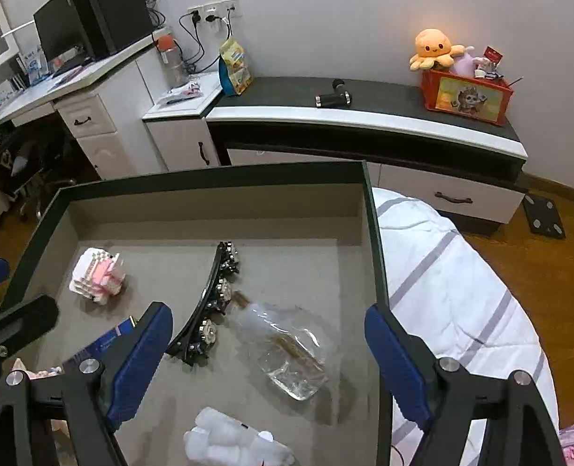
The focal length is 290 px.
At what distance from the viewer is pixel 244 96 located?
1.05m

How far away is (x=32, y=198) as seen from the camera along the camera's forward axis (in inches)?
55.78

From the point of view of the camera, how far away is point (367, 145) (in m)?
0.92

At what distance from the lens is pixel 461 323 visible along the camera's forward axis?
16.3cm

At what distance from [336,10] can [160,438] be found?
1.24m

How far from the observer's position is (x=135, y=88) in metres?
0.95

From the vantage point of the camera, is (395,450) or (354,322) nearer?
(395,450)

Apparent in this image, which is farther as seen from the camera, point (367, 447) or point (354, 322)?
point (354, 322)

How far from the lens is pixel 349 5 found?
819 millimetres

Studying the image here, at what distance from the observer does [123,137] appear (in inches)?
37.76

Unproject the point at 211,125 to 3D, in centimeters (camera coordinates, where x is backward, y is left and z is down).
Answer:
(-100.9, 27.8, -40.4)

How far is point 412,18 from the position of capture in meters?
0.78

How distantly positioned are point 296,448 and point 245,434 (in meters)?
0.05

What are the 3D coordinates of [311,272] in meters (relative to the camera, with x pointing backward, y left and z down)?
(-0.203, -0.017, 0.028)

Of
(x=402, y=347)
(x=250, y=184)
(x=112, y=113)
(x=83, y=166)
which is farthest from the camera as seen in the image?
(x=83, y=166)

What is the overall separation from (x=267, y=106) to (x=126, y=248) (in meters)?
0.88

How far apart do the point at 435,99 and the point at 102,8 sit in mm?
1290
